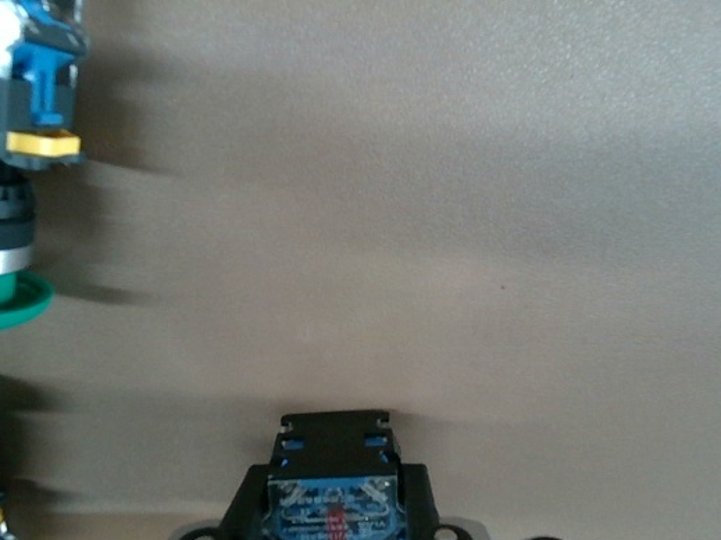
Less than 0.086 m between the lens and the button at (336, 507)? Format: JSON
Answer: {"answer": false}
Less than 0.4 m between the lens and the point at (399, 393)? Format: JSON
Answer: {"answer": true}
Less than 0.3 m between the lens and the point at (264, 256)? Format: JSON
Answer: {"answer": true}
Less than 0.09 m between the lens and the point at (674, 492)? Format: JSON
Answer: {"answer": false}
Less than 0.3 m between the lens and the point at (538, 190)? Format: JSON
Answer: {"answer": true}
